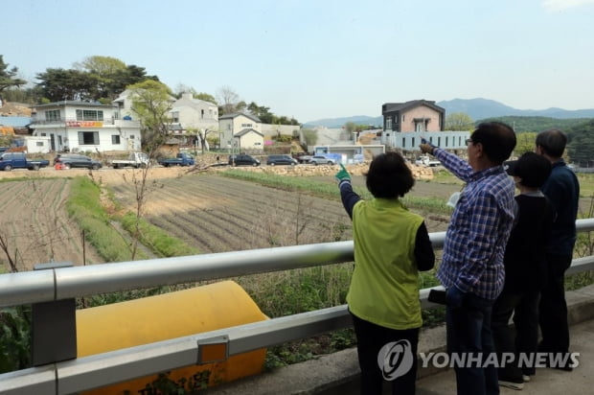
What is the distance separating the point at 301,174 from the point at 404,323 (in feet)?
156

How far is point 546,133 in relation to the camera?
3260mm

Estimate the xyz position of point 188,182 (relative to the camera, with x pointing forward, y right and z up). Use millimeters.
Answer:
(36312, -8754, 1195)

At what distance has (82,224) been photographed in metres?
14.5

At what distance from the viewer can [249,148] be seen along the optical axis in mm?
74625

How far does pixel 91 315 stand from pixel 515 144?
7.75ft

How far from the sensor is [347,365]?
2.65 m

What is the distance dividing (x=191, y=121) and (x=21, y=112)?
30311 mm

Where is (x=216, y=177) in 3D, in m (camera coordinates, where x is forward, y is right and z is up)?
(41.97, -7.53, 1.83)

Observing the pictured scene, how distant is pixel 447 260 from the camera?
2508 mm

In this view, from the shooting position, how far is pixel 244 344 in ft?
7.13

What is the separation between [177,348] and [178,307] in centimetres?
31

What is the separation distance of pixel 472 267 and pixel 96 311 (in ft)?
6.19

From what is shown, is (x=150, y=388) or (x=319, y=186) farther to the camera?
(x=319, y=186)

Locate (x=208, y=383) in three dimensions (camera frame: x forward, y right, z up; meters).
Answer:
(2.29, -0.45, -0.94)

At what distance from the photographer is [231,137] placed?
77.1 meters

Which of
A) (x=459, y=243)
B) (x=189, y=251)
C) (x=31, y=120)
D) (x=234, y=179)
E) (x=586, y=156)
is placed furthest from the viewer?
(x=31, y=120)

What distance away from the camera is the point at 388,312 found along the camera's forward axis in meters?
2.22

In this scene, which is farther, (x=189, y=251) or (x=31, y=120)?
(x=31, y=120)

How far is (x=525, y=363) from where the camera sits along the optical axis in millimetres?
3078

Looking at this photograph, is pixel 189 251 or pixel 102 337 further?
pixel 189 251

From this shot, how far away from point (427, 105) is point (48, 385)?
57.9 metres

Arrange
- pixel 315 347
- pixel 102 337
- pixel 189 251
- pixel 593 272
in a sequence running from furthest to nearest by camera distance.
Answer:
pixel 189 251, pixel 593 272, pixel 315 347, pixel 102 337
